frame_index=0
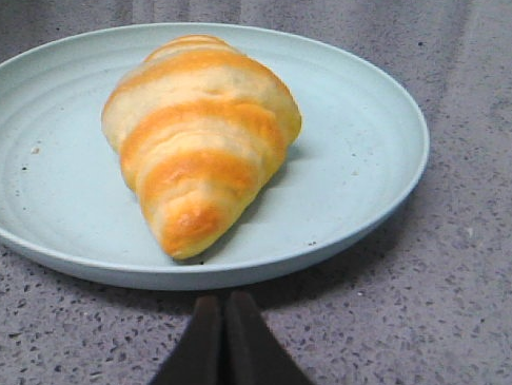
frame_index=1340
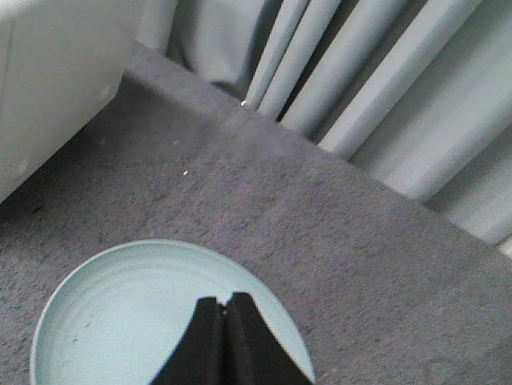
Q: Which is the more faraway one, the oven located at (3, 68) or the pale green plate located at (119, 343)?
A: the pale green plate
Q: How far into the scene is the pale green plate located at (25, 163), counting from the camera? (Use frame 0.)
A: 232 mm
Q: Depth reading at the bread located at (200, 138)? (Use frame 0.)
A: 193 mm
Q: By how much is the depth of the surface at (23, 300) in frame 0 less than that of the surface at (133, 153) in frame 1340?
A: 337 mm
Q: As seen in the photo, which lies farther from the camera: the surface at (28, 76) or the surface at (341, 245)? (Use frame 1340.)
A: the surface at (341, 245)
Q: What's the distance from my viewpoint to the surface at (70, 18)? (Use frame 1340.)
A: 302 mm
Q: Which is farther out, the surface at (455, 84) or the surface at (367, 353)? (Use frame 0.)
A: the surface at (455, 84)
